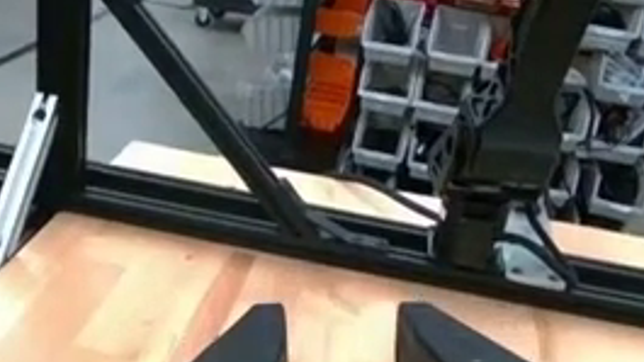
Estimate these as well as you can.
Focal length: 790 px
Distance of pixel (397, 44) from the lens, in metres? 2.39 m
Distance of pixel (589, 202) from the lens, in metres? 2.35 m
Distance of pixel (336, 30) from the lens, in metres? 2.65 m
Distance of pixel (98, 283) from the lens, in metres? 0.60 m
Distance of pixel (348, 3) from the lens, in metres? 2.60 m
